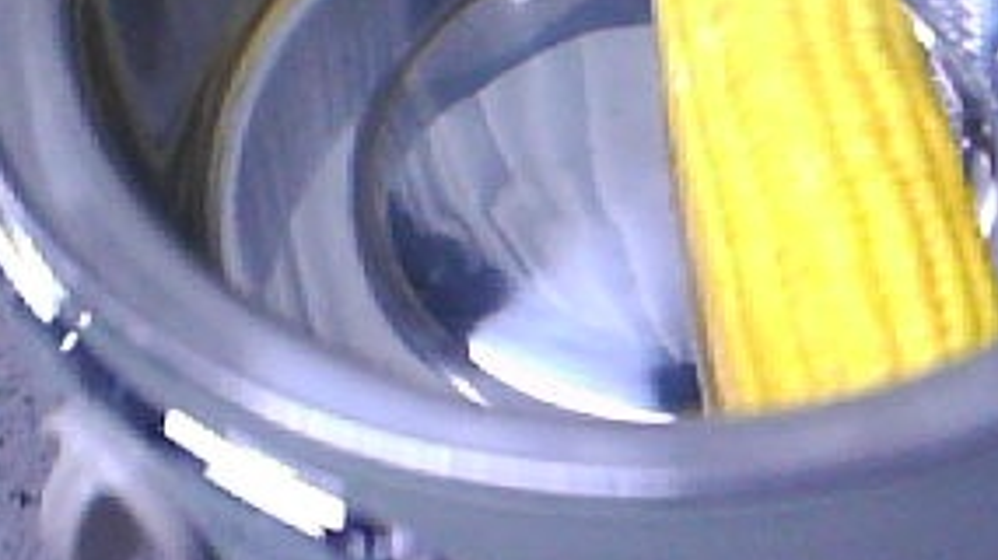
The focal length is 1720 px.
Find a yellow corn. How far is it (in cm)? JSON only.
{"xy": [842, 274], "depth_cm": 27.2}
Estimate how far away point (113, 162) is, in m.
0.267
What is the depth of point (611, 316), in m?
0.363
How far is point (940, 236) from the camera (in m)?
0.277
